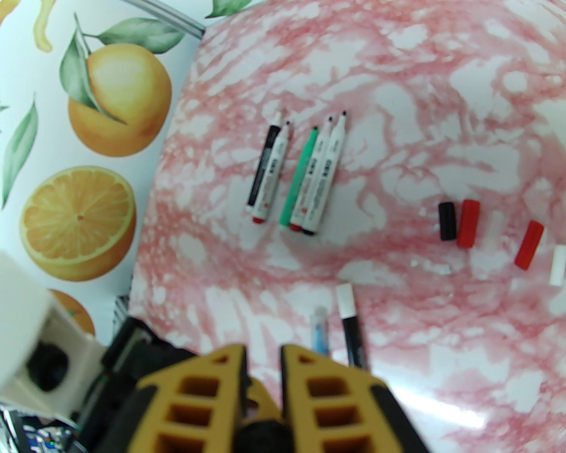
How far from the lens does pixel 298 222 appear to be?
1.003ft

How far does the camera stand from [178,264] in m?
0.471

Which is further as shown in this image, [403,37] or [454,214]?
[403,37]

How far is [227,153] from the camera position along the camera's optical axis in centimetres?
43.4

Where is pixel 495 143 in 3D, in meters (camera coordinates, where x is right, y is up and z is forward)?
(0.200, 0.060, 0.189)

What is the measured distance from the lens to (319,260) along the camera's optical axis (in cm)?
29.8

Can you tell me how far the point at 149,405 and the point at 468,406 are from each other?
10.15 inches

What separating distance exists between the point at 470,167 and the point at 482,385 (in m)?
0.191

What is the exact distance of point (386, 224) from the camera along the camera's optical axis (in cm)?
25.5

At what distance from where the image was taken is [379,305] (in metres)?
0.243

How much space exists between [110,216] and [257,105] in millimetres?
444

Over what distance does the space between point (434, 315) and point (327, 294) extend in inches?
4.41

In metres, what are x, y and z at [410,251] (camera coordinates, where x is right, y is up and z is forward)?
(0.126, -0.033, 0.234)

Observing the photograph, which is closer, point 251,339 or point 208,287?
point 251,339

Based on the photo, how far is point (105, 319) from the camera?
641 mm

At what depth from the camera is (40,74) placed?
42.6 cm

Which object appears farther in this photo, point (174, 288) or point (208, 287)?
point (174, 288)

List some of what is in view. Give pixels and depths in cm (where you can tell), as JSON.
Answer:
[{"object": "red cap", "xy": [467, 223], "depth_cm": 19.1}, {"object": "blue pen", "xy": [319, 329], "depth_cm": 27.0}, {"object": "black cap", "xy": [447, 220], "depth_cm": 20.5}, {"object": "white loose cap", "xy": [558, 265]}, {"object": "black pen", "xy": [354, 341], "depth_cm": 23.9}]
